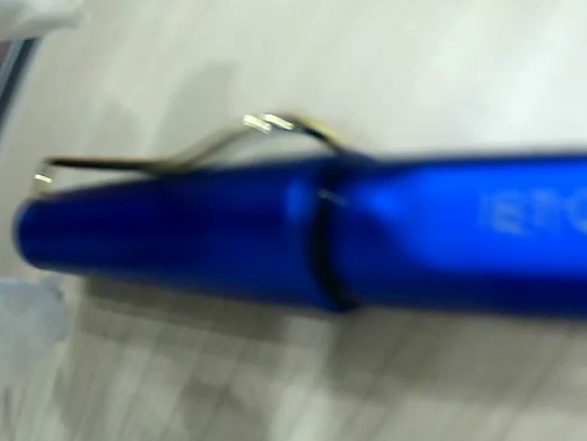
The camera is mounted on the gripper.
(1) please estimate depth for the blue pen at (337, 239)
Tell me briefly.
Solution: 5.6cm from the camera.
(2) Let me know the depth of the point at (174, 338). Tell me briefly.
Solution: Its depth is about 8.1cm.
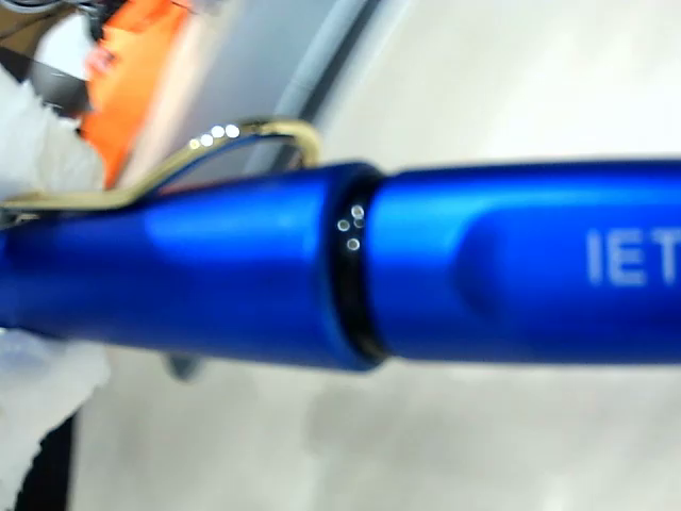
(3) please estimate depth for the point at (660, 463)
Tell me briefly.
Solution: 7.0cm from the camera.
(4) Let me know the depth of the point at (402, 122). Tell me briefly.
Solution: Its depth is about 13.5cm.
